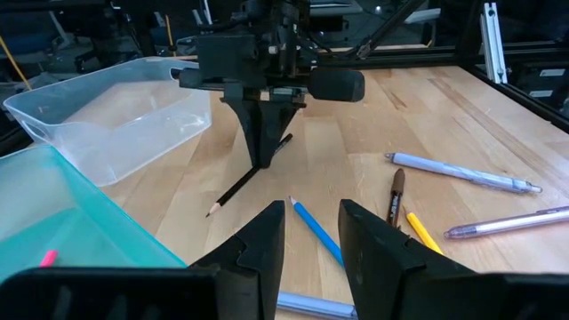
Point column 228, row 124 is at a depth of 16.4 inches.
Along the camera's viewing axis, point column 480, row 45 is 21.8 inches out.
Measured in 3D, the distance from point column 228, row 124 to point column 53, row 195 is 8.6 inches.
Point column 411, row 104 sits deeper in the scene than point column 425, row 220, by 7.6 inches.
